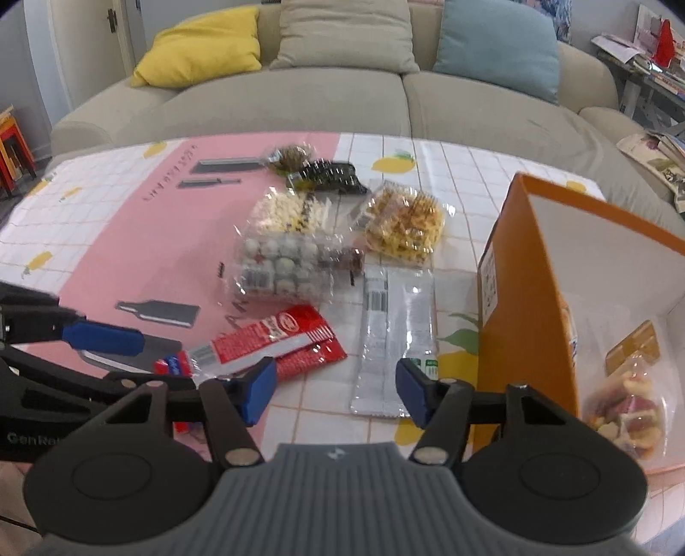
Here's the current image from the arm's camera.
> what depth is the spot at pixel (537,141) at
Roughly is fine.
525 millimeters
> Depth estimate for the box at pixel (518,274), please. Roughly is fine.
182 millimeters
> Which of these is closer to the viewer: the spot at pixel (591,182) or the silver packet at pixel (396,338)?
the silver packet at pixel (396,338)
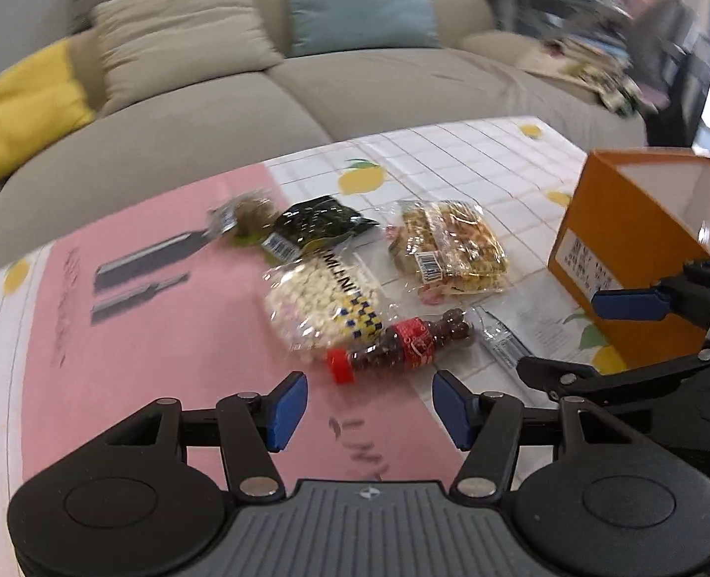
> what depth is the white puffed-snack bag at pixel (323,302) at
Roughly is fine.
245 millimeters
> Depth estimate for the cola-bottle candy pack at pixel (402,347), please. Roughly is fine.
213 millimeters
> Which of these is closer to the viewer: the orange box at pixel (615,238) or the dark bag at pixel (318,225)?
the orange box
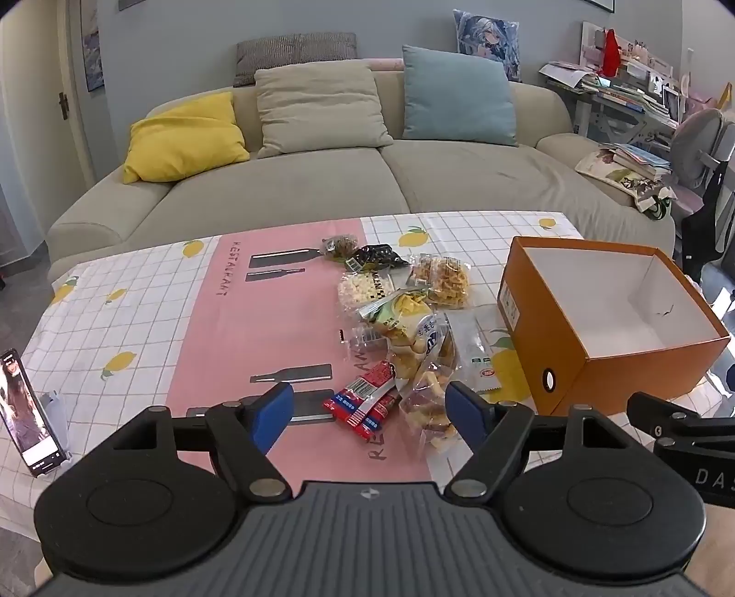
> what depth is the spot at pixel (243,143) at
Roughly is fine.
1025 millimeters
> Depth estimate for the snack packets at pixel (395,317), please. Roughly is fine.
348 millimeters
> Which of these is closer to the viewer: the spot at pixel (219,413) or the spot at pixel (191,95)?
the spot at pixel (219,413)
